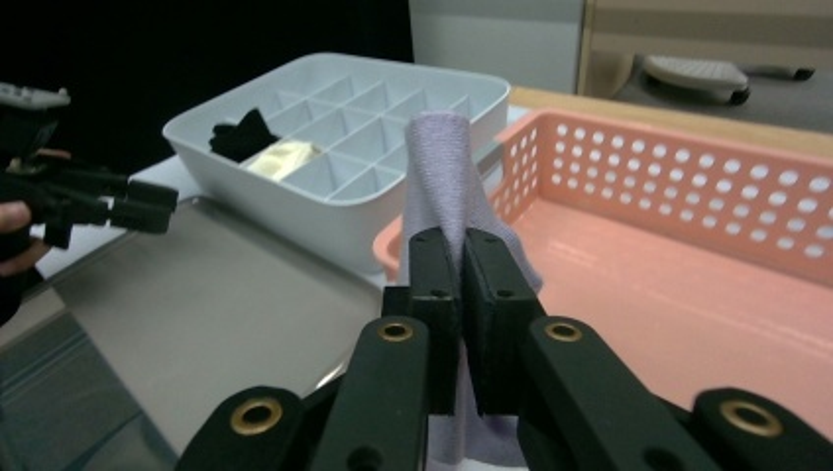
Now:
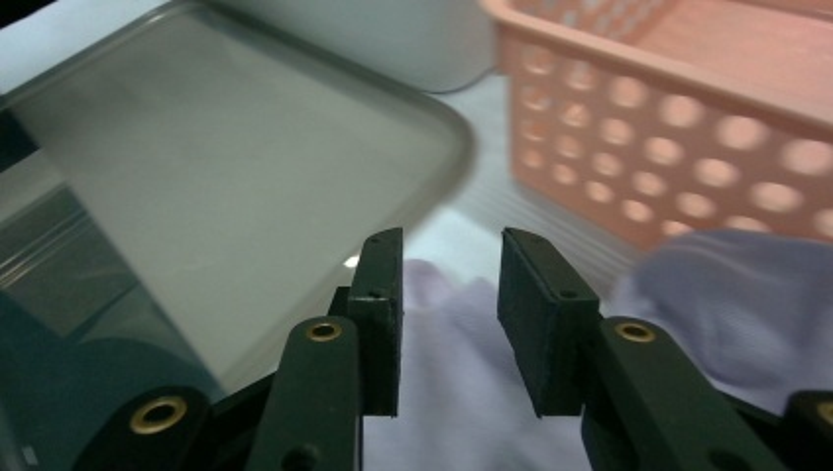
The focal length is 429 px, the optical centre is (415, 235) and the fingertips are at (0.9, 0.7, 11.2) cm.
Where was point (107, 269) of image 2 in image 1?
[105, 389]
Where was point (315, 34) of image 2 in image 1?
[284, 229]
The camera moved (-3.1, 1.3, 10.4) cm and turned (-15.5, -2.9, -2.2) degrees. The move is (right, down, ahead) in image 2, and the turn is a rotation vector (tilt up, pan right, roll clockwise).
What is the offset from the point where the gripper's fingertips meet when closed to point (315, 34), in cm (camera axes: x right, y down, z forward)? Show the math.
Match in image 1: (284, 229)
Lens distortion: small
With the camera's turn undone = (284, 229) rotated by (15.5, 2.9, 2.2) degrees = (305, 106)
Disparity in y = 106 - 34 = 72 px
Pixels from centre = 106 - 235 = -129 px
Depth = (focal length × move down - pixels from centre × move ahead) / disparity = (429 × 1.3 - (-129) × 10.4) / 72 = (557.7 - (-1341.6)) / 72 = 1899.3 / 72 = 26.4 cm
Right of the camera = (x - centre x) × depth / focal length = (315 - 415) × 26.4 / 429 = -6.2 cm
Down from the camera = (y - centre y) × depth / focal length = (34 - 235) × 26.4 / 429 = -12.4 cm
Offset = (right, down, depth) - fingertips = (-6.2, -12.4, 26.4) - (0.9, 0.7, 11.2) = (-7.1, -13.1, 15.2) cm
If I closed now, would that point be between the fingertips? no
